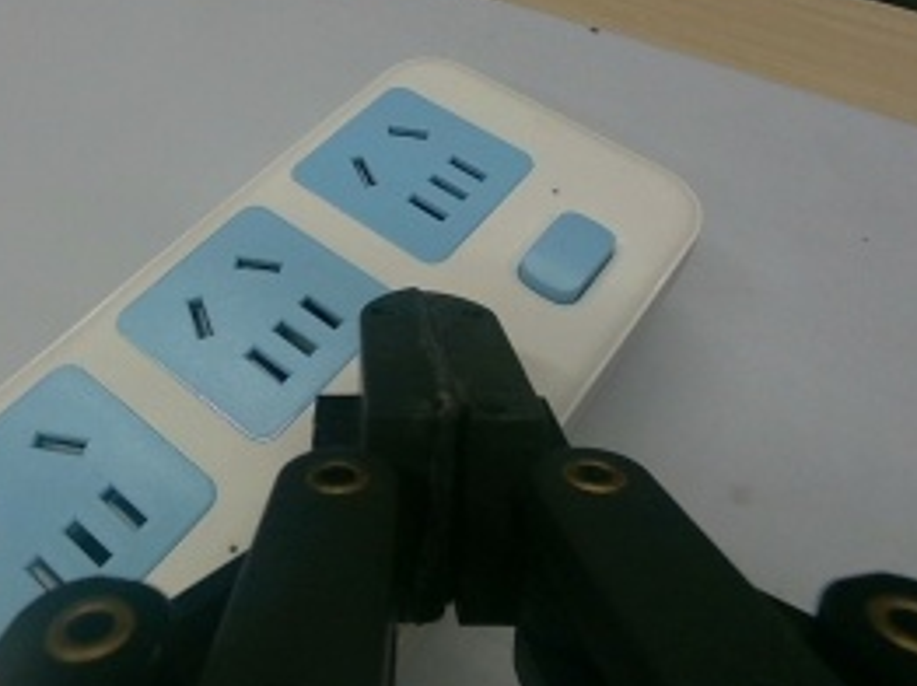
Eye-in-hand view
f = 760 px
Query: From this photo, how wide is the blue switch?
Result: 1.2 centimetres
